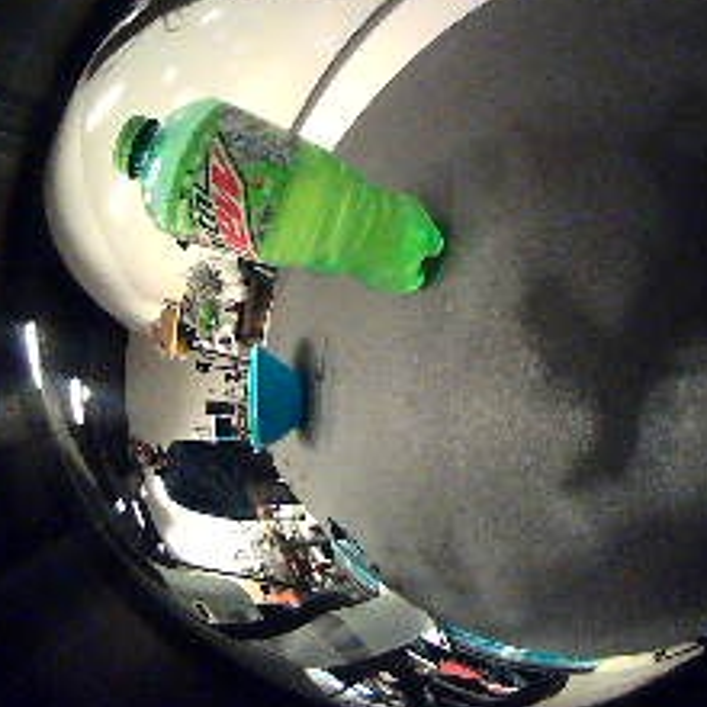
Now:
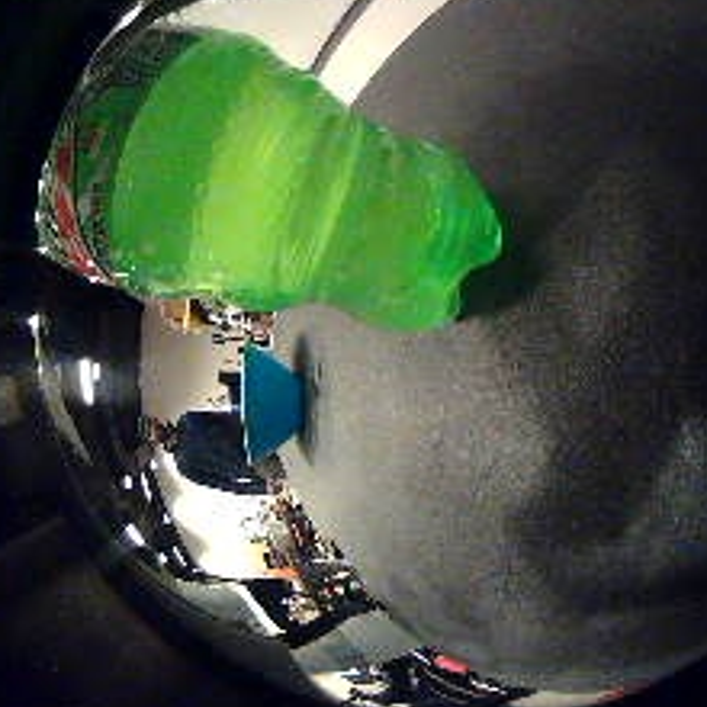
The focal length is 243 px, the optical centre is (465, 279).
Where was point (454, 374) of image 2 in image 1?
[420, 323]
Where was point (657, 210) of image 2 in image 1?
[514, 218]
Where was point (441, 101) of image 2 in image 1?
[411, 154]
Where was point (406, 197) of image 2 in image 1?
[391, 222]
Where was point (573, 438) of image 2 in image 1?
[479, 338]
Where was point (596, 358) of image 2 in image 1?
[486, 294]
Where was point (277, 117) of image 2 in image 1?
[343, 191]
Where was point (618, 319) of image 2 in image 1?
[495, 273]
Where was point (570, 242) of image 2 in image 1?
[474, 241]
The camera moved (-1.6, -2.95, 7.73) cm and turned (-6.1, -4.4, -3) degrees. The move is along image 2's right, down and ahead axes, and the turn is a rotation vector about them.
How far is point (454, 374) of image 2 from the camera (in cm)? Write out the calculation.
Same point in image 1: (420, 323)
Lens distortion: small
Without the rotation = (420, 323) rotated by (6.1, 4.4, 3) degrees = (438, 294)
Shift in y = 294 - 374 = -80 px
Pixels from centre = 294 - 279 = 15 px
Depth = (focal length * move down - pixels from centre * move ahead) / shift = (243 * (-2.95) - 15 * 7.73) / (-80) = (-716.85 - 115.95) / (-80) = -832.8 / (-80) = 10.4 cm
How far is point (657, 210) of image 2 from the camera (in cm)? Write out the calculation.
Same point in image 1: (514, 218)
Lens distortion: too large to triangulate
Depth: about 6.2 cm
